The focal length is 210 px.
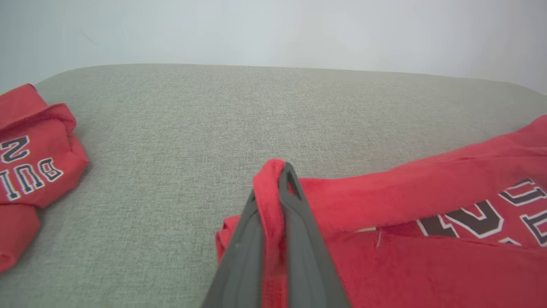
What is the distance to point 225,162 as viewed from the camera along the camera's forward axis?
0.590 ft

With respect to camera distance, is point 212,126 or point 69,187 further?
point 212,126

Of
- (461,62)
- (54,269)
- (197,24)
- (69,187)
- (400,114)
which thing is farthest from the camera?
(461,62)

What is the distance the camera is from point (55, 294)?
0.11 m

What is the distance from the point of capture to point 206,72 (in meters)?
0.32

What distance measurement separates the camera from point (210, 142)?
0.20 m

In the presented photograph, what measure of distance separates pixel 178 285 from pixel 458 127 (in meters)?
0.33

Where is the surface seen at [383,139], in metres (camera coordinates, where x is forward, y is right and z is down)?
(0.218, 0.116, -0.025)

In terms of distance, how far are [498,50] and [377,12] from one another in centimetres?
42.2

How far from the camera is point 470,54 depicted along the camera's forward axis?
557 mm

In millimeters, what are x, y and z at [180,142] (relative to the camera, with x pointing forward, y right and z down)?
(194, -88, -20)

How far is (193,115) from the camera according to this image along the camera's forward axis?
22.6 centimetres

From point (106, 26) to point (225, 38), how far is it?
24.6 centimetres

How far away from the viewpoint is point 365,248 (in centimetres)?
13.8

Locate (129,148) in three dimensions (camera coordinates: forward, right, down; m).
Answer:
(0.185, -0.131, -0.014)

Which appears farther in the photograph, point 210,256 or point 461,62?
point 461,62

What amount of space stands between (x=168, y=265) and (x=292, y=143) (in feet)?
0.46

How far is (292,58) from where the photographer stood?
51.0 cm

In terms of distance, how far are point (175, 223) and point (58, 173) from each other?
93 millimetres

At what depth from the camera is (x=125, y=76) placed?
0.30m

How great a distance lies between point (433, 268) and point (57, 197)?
0.867ft

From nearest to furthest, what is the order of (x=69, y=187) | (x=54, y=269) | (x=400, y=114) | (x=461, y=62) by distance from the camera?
1. (x=54, y=269)
2. (x=69, y=187)
3. (x=400, y=114)
4. (x=461, y=62)

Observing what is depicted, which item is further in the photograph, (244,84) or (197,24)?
(197,24)
